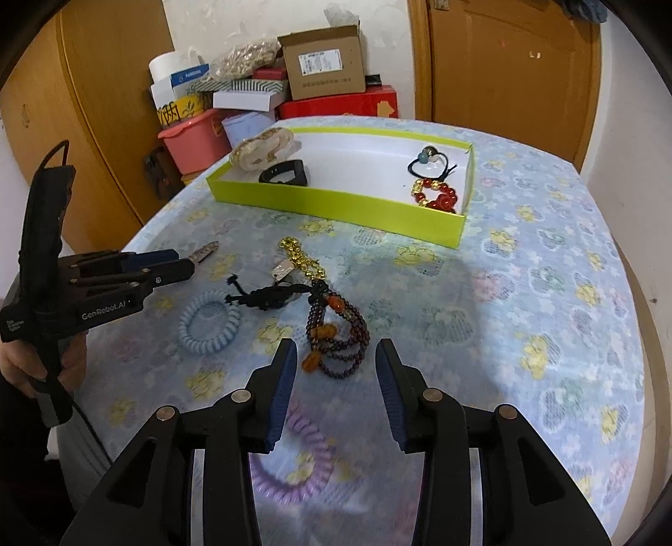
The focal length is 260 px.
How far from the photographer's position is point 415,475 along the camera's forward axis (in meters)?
0.098

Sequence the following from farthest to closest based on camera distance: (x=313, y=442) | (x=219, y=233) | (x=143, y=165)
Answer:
1. (x=143, y=165)
2. (x=219, y=233)
3. (x=313, y=442)

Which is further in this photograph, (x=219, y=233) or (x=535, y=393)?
(x=219, y=233)

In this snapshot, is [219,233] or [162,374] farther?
[219,233]

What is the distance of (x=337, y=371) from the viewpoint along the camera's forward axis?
14.1cm

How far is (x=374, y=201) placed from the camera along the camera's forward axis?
187 mm

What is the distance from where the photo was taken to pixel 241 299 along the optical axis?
6.47 inches

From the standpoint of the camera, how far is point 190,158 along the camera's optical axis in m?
0.749

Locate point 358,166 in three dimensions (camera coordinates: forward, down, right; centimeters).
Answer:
(28.0, -13.5, 2.7)

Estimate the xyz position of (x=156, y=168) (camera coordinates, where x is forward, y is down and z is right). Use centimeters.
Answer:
(68.9, -40.3, -63.2)

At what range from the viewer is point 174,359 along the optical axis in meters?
0.158

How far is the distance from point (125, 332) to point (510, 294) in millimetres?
323

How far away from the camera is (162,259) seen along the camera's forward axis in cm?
20.2

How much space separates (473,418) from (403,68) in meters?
1.050

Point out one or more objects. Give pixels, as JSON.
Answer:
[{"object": "gold chain", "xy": [300, 256]}, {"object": "purple coil tie", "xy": [294, 458]}, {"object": "light blue coil tie", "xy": [210, 321]}, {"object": "dark bead bracelet", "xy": [336, 336]}]

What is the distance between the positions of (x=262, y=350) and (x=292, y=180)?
0.174 meters

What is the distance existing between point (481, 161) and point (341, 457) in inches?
13.72

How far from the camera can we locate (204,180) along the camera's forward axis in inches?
13.25
